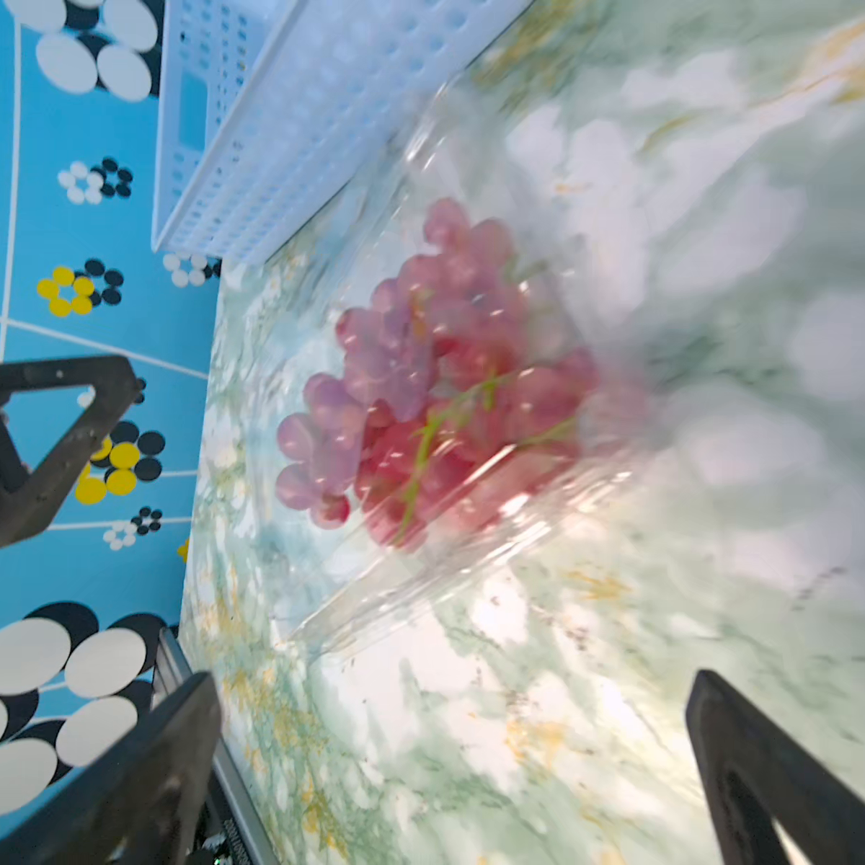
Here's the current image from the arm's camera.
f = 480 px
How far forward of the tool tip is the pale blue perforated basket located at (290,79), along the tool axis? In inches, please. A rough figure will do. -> Looks like 8in.
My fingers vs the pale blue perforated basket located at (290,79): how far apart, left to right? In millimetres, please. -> Just about 75mm left.
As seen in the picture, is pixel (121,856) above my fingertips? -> No.
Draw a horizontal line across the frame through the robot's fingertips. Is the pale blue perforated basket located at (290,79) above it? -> Yes.
